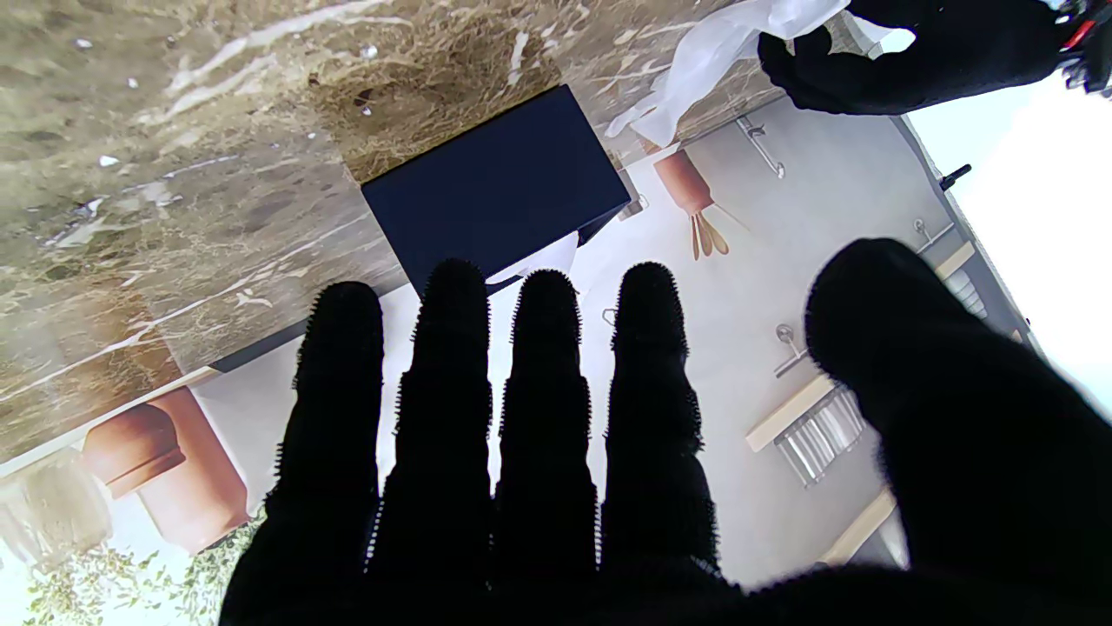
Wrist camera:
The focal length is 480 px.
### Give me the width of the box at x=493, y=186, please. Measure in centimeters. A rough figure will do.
7 cm

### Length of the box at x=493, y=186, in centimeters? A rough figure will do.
12 cm

